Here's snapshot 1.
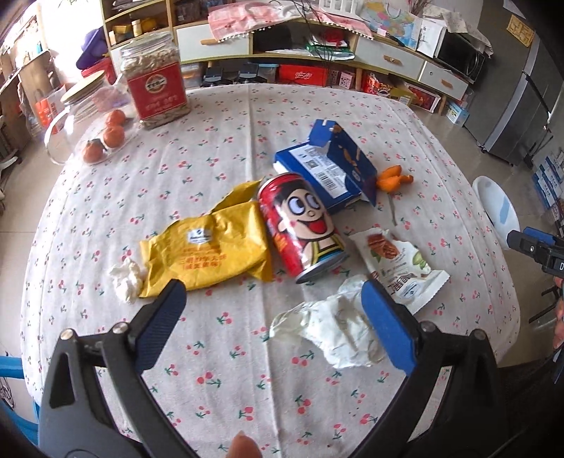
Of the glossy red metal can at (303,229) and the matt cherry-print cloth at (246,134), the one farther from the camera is the matt cherry-print cloth.
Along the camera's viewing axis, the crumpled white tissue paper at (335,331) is 5 inches out.
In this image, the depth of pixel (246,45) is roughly 32 inches.
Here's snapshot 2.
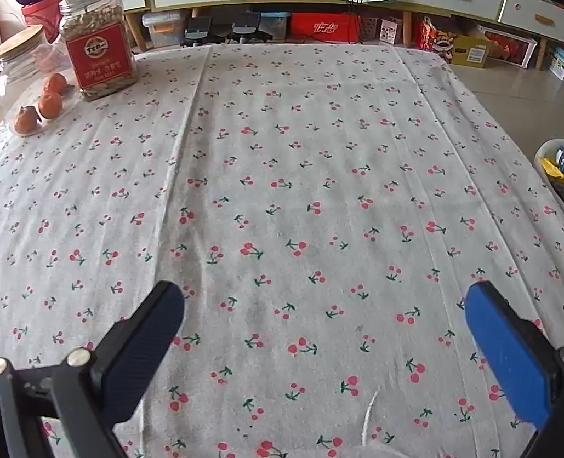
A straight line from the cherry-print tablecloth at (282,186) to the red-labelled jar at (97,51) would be 12 inches long.
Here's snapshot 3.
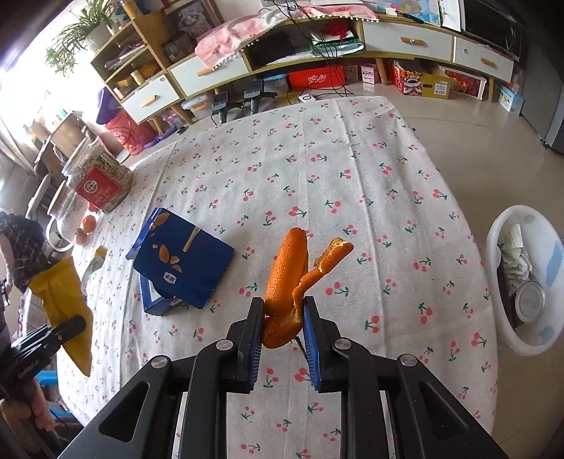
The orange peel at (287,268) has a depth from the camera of 5 inches.
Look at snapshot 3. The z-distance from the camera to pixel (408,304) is 6 inches.
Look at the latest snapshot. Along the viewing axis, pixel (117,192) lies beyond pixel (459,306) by 7 inches.
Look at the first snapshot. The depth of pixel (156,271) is 6 inches.
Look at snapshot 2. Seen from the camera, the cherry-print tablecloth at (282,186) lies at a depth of 12 inches.
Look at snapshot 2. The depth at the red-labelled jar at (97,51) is 14 inches.
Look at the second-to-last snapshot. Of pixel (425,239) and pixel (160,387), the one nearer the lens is pixel (160,387).
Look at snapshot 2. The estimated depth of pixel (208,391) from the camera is 8 inches.
